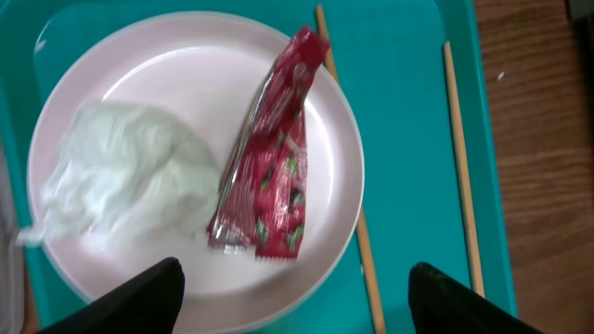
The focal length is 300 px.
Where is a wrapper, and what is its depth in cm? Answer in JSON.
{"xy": [258, 219], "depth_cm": 18.0}
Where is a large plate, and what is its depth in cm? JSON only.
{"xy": [184, 63], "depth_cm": 18.4}
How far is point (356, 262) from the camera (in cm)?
21.5
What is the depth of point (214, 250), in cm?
19.2
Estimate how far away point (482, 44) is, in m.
0.240
